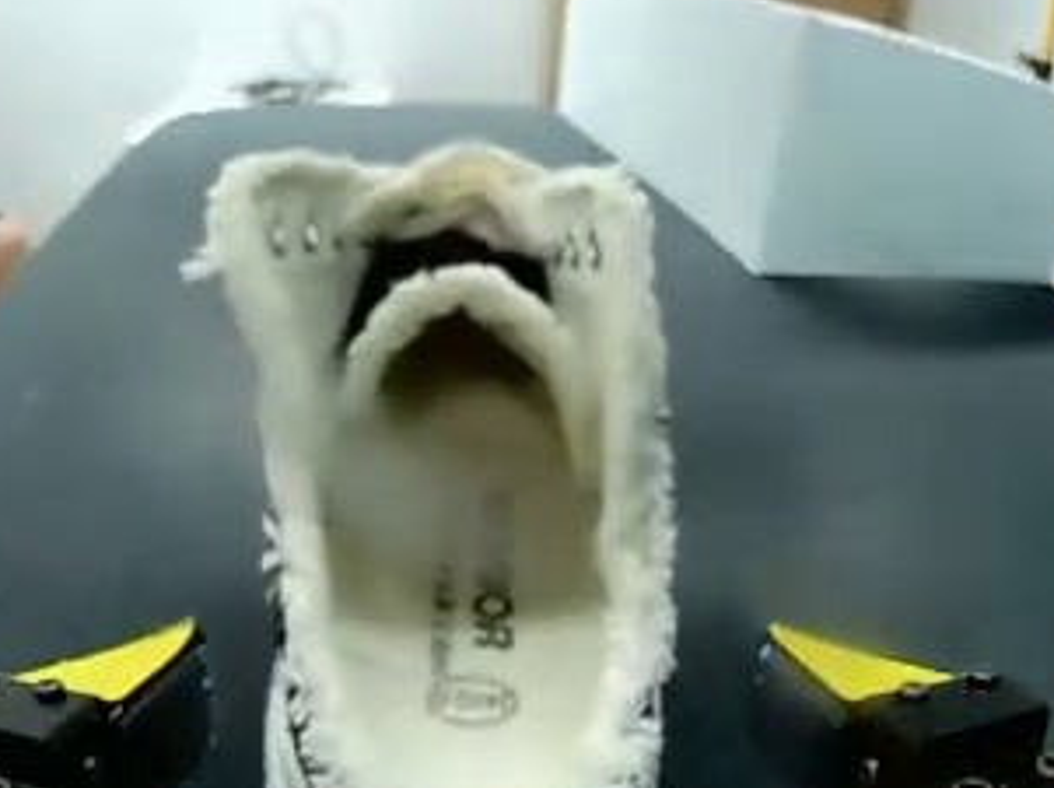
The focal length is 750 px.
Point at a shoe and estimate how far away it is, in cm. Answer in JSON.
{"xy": [435, 758], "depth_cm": 11.3}
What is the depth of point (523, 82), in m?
1.442
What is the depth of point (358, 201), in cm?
18.7
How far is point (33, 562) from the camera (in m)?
0.177
